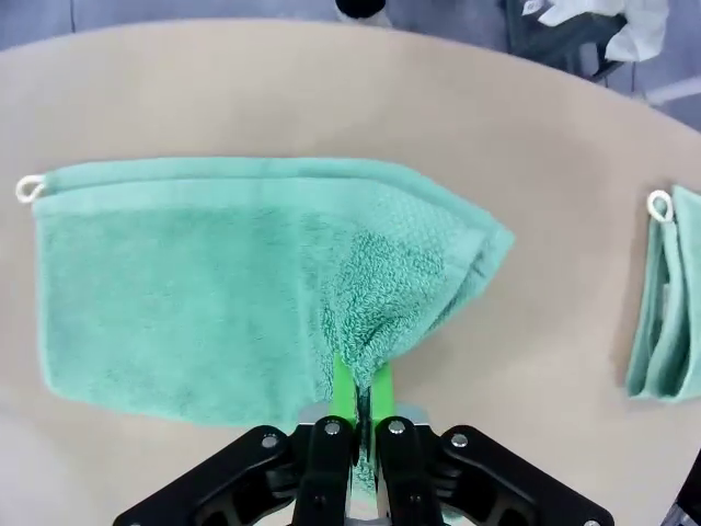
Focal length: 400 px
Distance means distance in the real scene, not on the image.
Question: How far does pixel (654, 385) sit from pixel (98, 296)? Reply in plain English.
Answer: Approximately 436 millimeters.

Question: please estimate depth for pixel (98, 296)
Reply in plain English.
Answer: The camera is 241 millimeters from pixel (98, 296).

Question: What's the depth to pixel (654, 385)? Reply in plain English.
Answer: Roughly 250 millimeters from the viewpoint.

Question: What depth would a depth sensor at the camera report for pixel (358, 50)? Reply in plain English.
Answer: Roughly 228 millimeters.

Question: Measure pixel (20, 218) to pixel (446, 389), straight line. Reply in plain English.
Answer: 352 millimeters or so.

